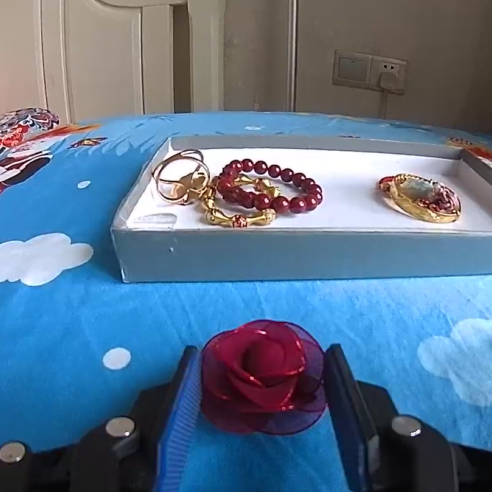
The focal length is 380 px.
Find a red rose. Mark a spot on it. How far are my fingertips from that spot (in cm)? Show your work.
Where the fingertips would meet: pixel (263, 362), depth ≈ 13.1 cm
Red rose: pixel (259, 370), depth ≈ 11.3 cm
Forward = object depth - fingertip depth = 11.3 - 13.1 = -1.8 cm
Right of the fingertips ≈ -0.1 cm
Down from the fingertips ≈ -0.2 cm
Total distance = sqrt(forward^2 + right^2 + down^2) = sqrt((-1.8)^2 + (-0.1)^2 + (-0.2)^2) = 1.8 cm
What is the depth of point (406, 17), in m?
0.697
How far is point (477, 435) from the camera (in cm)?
11.9
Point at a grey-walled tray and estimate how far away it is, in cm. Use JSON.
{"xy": [354, 235], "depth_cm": 18.3}
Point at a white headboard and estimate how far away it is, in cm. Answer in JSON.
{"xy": [37, 21], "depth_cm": 73.9}
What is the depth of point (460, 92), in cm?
77.2
